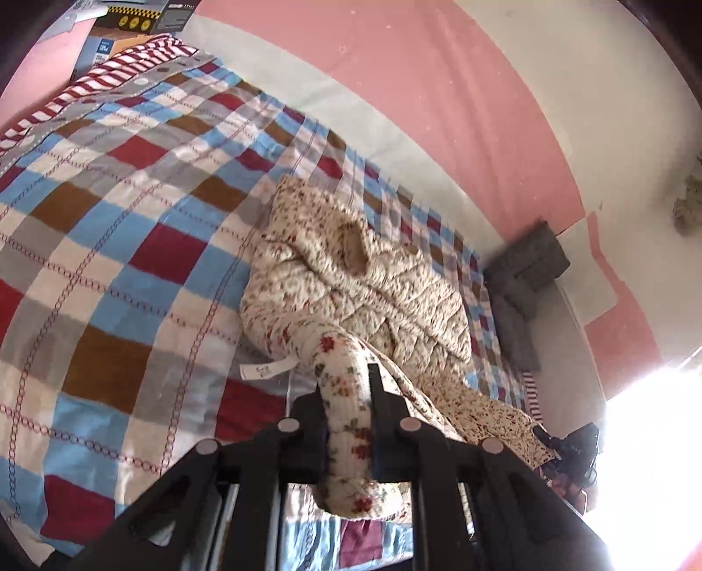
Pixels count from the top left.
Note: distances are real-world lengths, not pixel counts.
> I'm wondering how far point (359,453) is from point (307,430). Roughly is fine. Tell me briefly.
approx 0.02 m
> Between point (317,295) and point (541,155), how much farther out is the latter? Roughly is fine. Tell me briefly.
Approximately 0.35 m.
> Can you tell how far point (567,262) is from the camera? Roughly is fine. Answer in a sentence.
That's 1.05 m.
